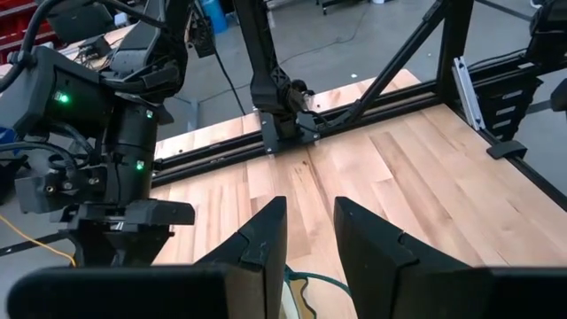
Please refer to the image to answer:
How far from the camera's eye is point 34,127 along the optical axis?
232 millimetres

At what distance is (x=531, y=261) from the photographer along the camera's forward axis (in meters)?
0.386

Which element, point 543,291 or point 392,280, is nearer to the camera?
point 543,291

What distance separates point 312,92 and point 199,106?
6.640ft

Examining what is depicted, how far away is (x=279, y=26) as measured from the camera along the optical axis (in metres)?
3.672

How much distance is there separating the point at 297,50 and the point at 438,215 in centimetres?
289.0

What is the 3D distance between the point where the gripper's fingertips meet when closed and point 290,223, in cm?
41.6

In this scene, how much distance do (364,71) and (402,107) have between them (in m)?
1.986

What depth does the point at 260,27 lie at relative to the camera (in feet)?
1.607

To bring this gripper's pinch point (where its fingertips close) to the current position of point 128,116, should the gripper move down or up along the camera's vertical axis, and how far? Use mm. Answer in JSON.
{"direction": "up", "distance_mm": 66}

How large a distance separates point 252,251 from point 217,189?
57.1cm

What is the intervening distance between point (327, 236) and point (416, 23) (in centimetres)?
311.8

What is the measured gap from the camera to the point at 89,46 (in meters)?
1.722

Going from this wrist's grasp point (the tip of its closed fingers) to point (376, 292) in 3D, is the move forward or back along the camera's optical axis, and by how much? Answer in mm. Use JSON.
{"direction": "back", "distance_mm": 41}

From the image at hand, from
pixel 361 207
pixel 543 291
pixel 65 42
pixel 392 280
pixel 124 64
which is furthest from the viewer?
pixel 65 42

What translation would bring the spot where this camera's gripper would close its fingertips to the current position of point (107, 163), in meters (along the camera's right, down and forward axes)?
(-0.177, -0.018, 0.156)

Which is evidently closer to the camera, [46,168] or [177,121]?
[46,168]

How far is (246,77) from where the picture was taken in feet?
9.279

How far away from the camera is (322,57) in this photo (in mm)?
2831

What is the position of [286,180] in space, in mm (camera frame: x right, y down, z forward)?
(1, 37, 592)

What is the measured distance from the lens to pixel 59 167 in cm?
23.9

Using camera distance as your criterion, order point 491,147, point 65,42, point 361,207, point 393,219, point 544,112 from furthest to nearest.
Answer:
point 65,42 → point 544,112 → point 491,147 → point 393,219 → point 361,207

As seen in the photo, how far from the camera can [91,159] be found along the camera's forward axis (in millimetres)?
258

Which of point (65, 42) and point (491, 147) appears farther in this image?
point (65, 42)

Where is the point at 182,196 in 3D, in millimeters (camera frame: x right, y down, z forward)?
(-225, 75, 626)

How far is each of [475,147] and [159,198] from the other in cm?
66.1

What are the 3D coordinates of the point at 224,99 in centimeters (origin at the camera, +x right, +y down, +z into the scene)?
(-55.5, -56.5, 259.6)
